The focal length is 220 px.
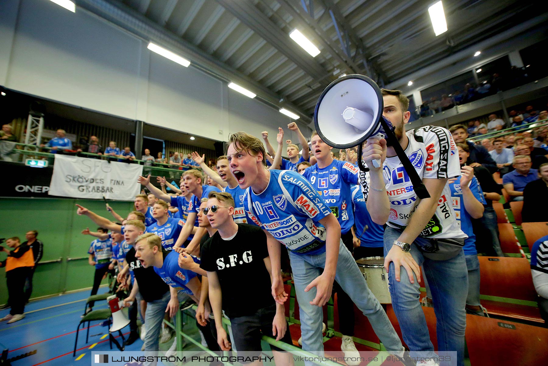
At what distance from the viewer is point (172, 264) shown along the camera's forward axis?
2.54 meters

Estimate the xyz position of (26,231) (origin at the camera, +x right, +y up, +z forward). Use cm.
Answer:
(-722, -141, 652)

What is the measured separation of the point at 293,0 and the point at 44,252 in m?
11.1

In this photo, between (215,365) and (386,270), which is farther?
(215,365)

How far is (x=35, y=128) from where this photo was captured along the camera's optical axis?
291 inches

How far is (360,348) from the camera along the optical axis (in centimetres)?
222

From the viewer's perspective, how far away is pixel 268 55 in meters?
10.4

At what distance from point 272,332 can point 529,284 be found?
2.42m

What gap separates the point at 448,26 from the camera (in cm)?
821

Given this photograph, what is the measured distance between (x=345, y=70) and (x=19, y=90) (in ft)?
37.2

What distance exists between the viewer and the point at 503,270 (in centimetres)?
223

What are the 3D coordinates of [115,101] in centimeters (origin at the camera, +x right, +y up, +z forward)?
(-610, 315, 862)

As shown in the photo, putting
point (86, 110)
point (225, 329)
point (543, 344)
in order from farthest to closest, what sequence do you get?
point (86, 110), point (225, 329), point (543, 344)

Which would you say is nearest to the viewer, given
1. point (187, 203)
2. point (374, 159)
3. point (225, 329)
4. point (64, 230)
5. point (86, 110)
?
point (374, 159)

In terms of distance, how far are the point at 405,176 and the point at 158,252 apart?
2.81m

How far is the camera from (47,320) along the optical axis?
4.93 meters

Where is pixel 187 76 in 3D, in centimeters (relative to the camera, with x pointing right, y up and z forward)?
(-420, 515, 1085)

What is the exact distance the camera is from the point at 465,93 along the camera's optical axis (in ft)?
33.9

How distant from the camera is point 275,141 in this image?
15.1m

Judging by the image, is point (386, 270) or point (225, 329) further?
point (225, 329)

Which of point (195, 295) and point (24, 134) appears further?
point (24, 134)

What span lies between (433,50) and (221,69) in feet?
32.8

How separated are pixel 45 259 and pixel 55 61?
641 cm
